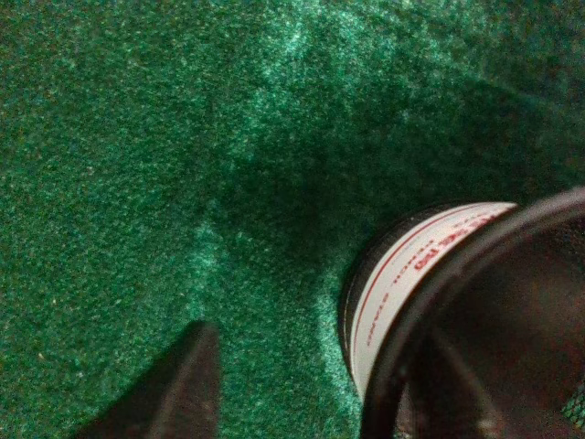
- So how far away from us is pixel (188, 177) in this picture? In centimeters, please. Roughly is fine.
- Close to 18 centimeters.
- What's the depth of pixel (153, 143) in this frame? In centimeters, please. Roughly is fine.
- It's roughly 18 centimeters from the lens.
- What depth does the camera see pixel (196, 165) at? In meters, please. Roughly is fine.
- Looks like 0.18 meters.
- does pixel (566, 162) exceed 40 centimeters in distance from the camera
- no
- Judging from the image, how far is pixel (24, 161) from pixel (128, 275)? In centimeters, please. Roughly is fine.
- About 5 centimeters.
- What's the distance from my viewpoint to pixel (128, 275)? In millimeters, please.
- Depth: 181 millimeters.
